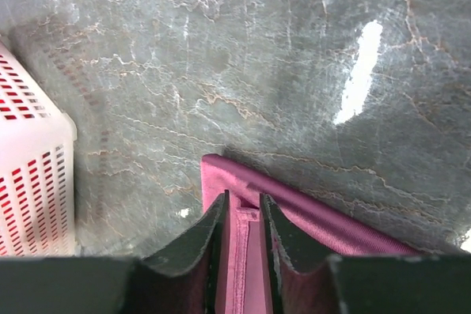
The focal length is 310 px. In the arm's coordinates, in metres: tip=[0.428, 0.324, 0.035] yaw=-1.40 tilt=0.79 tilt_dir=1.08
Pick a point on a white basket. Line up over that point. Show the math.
White basket: at (36, 136)
Going straight down, the gripper lands at: (256, 192)
Error right in the picture ≈ -0.217 m
Error up in the picture ≈ -0.009 m (measured in the arm's xy plane; from this camera angle, the point appears above the landing spot)
Picture right, in the arm's axes = (cos(yaw), sin(yaw)) = (cos(-1.40), sin(-1.40)) = (0.170, -0.985)
Picture up, in the arm's axes = (-sin(yaw), cos(yaw)) = (0.985, 0.170)
Move = error right · picture right + error up · picture up = -0.217 · (0.170, -0.985) + (-0.009) · (0.985, 0.170) = (-0.046, 0.212) m
Target = tip + move = (0.428, 0.324) + (-0.046, 0.212) = (0.382, 0.536) m
Distance to move = √((-0.046)² + 0.212²) = 0.217 m
Lined up already (within 0.02 m)? 0.217 ≥ 0.02, so no
